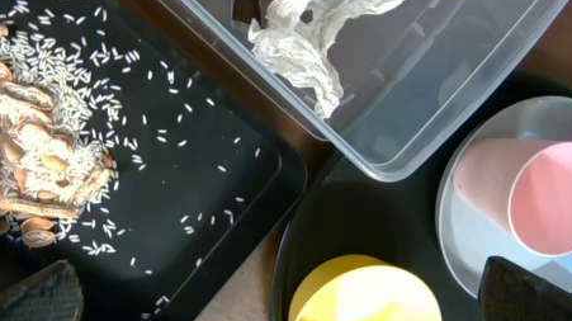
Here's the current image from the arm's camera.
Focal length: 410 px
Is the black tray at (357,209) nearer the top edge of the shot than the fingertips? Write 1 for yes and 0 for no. 1.
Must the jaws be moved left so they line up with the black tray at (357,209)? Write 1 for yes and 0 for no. 0
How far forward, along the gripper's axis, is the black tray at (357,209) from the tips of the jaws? Still 20.3 centimeters.
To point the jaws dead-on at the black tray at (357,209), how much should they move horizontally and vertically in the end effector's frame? You'd move 5.8 centimeters to the right and 12.8 centimeters down.
